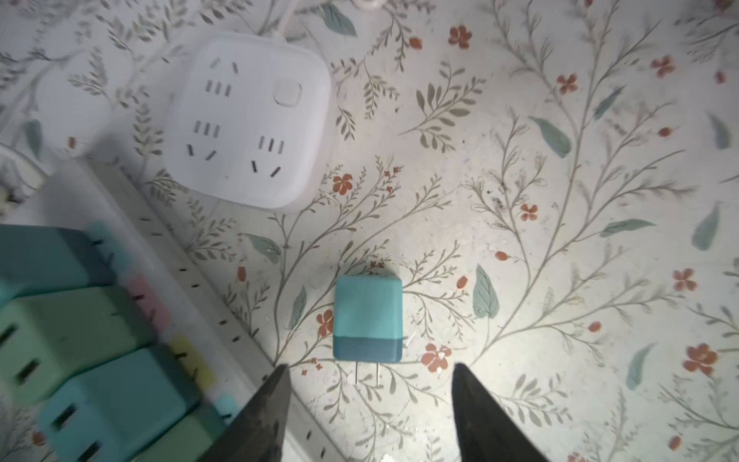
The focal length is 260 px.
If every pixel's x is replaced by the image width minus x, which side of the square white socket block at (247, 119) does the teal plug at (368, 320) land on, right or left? left
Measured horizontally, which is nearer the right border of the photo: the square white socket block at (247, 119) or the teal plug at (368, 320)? the teal plug
